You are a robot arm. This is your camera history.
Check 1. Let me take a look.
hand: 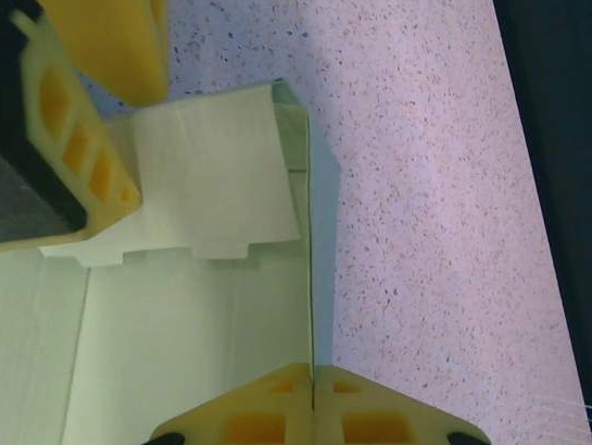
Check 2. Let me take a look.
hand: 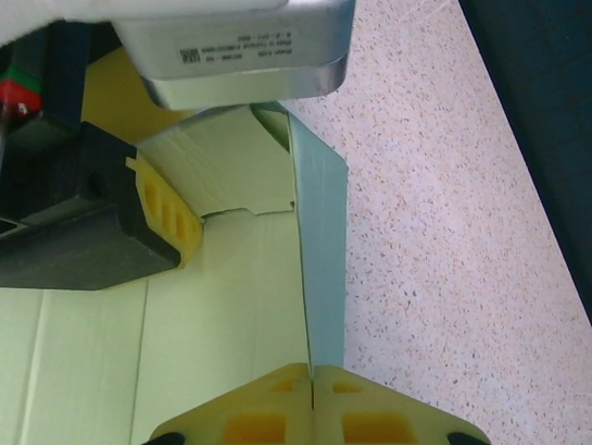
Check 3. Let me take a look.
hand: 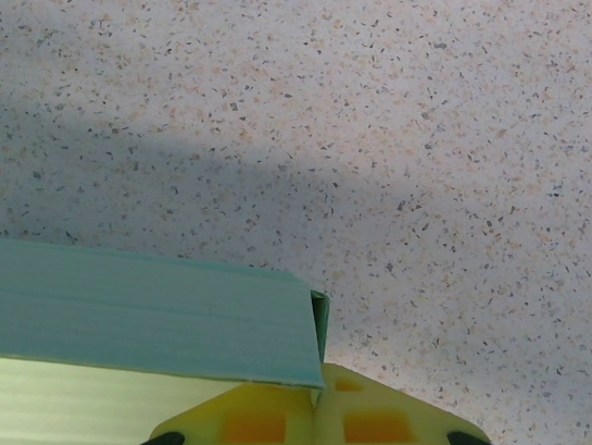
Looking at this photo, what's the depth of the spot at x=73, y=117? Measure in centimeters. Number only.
20.9
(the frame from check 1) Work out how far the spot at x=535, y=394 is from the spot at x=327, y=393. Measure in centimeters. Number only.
40.6
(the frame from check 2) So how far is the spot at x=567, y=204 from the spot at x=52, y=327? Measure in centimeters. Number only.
49.6
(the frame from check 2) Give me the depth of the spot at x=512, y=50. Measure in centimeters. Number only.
45.0
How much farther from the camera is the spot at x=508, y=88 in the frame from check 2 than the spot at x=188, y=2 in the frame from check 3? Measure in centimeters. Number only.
23.5
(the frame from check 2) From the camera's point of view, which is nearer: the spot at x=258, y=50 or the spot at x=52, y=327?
spot at x=258, y=50
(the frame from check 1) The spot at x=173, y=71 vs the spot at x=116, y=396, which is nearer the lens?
spot at x=116, y=396
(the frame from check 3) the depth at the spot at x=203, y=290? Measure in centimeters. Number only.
9.5
